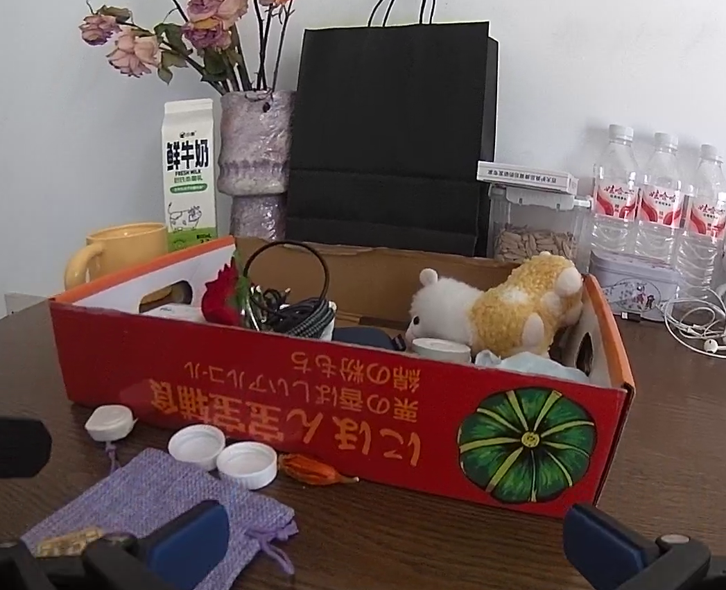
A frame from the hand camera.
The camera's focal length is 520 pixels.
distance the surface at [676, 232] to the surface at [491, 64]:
309 mm
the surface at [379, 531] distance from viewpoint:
203 mm
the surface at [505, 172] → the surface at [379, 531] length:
411 mm
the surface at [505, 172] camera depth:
514 mm
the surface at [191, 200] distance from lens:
676 mm
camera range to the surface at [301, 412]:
234 mm
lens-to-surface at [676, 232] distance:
566 mm
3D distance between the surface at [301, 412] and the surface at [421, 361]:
65 mm
